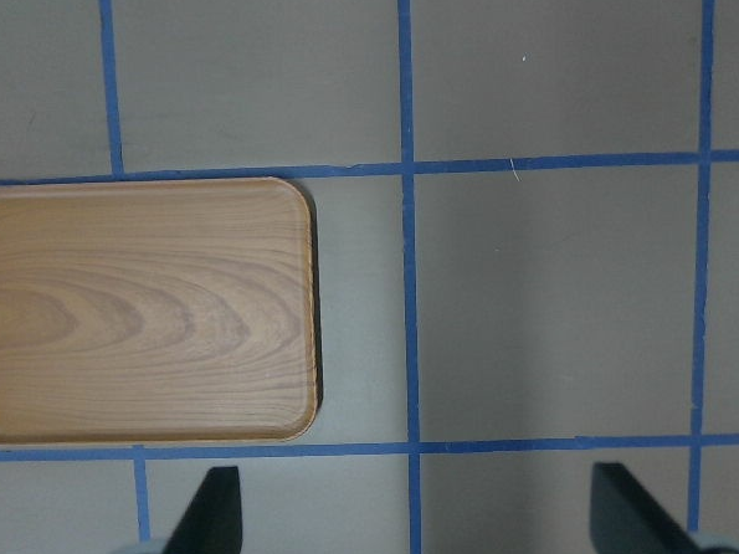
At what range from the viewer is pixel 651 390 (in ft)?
1.619

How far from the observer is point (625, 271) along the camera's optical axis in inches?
18.99

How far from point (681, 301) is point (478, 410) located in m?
0.194

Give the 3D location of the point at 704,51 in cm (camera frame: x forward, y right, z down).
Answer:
(46.0, 27.1, -18.2)

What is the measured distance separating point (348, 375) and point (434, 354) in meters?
0.076

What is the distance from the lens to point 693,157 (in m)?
0.470

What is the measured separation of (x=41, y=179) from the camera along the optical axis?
0.486 m

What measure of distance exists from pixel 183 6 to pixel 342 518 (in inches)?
18.02

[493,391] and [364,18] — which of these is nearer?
[364,18]

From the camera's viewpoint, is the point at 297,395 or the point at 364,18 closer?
the point at 364,18

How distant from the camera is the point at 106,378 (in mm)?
504

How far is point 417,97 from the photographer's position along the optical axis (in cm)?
47.1

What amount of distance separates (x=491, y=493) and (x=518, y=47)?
14.95 inches

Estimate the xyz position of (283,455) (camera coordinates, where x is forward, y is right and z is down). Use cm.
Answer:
(50.9, -7.6, 15.7)

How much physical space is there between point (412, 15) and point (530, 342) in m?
0.288

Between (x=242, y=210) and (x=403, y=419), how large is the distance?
22.7cm

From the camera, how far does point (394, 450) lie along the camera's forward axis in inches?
19.92

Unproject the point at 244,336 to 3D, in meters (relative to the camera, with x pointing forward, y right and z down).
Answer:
(0.496, -0.108, 0.051)

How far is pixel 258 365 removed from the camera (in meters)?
0.499

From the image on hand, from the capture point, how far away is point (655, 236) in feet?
1.569

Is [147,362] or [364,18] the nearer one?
[364,18]
